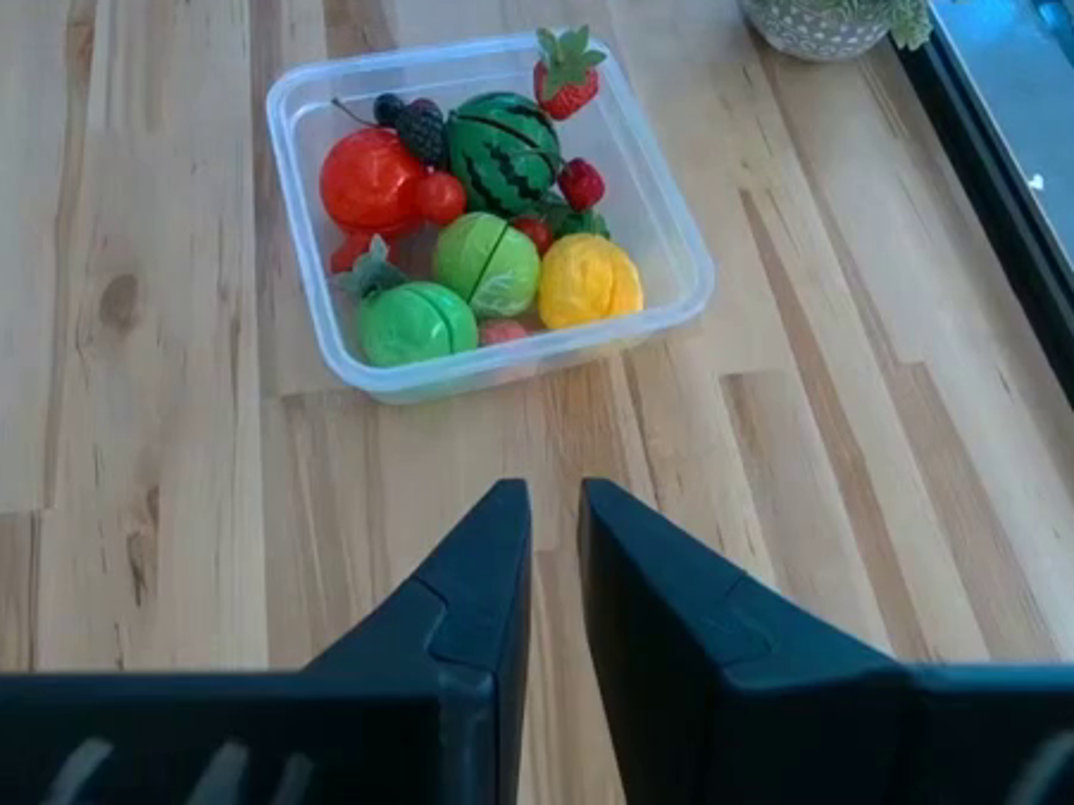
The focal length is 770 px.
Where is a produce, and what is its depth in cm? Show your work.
Position in the image: (589, 277)
Opposite edges: (538, 288), (633, 266)
Apparent size = √((633 - 538)² + (288 - 266)²) = 98 px
Physical size ≈ 4.8 cm
Depth = focal length × physical size / apparent size = 770 × 4.8 / 98 = 37.7 cm
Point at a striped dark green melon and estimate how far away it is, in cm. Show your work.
Position in the image: (501, 125)
Opposite edges: (503, 94), (503, 215)
Apparent size = 215 - 94 = 121 px
Physical size ≈ 6.1 cm
Depth = focal length × physical size / apparent size = 770 × 6.1 / 121 = 38.8 cm
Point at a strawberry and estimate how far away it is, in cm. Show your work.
Position in the image: (567, 65)
Opposite edges: (569, 32), (569, 117)
Apparent size = 117 - 32 = 85 px
Physical size ≈ 4.1 cm
Depth = focal length × physical size / apparent size = 770 × 4.1 / 85 = 37.1 cm
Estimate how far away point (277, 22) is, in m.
0.497
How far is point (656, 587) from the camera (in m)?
0.072
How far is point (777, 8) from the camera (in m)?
0.476
